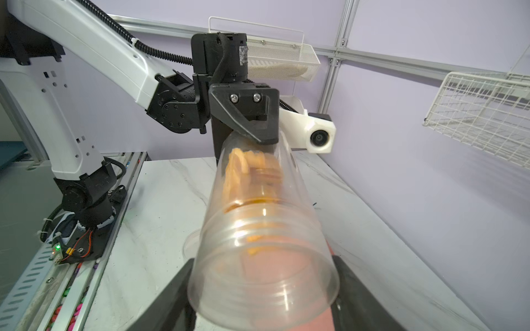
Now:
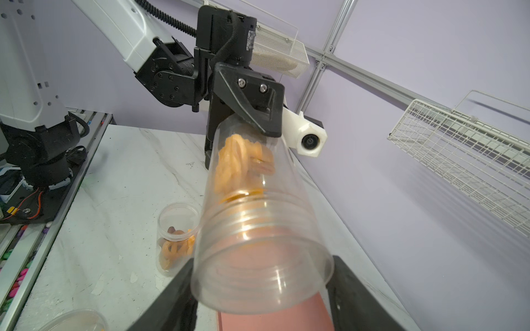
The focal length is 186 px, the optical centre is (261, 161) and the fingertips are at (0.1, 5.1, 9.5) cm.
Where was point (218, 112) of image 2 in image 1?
[220, 131]
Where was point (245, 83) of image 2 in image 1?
[238, 97]
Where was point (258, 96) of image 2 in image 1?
[253, 107]
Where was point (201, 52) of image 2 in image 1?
[199, 77]
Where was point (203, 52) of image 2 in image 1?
[201, 77]
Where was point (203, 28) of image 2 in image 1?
[197, 55]
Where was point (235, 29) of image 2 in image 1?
[225, 48]
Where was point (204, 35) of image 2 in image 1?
[200, 61]
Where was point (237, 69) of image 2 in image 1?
[231, 86]
